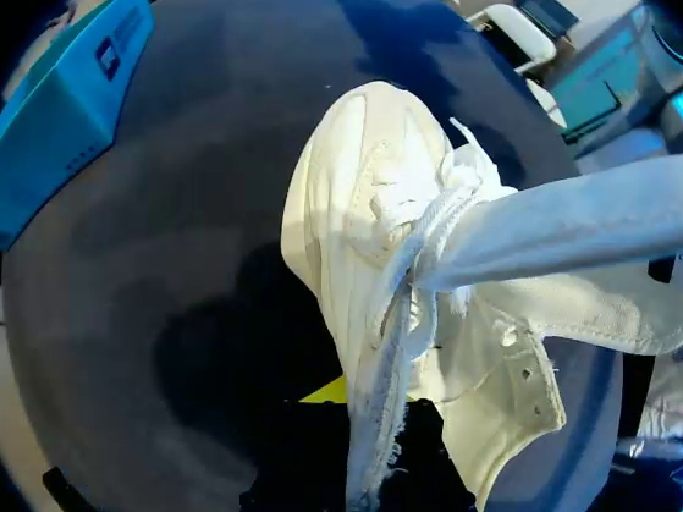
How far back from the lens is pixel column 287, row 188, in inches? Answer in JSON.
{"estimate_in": 7.8}
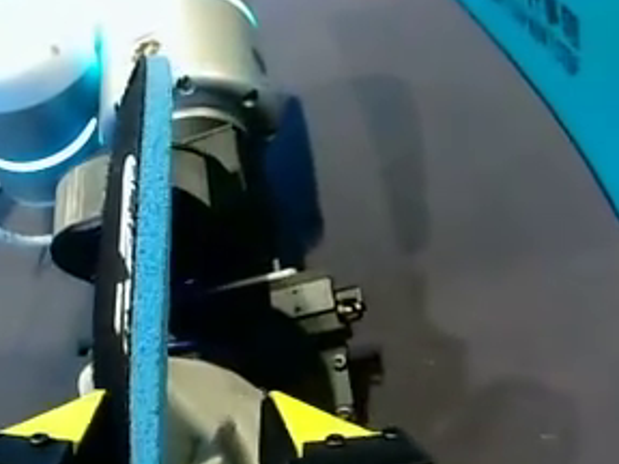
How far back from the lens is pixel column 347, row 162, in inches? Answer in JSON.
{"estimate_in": 12.9}
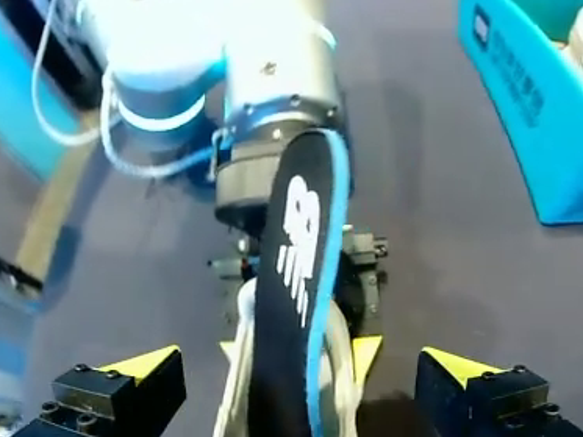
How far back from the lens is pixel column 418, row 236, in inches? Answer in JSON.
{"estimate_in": 11.3}
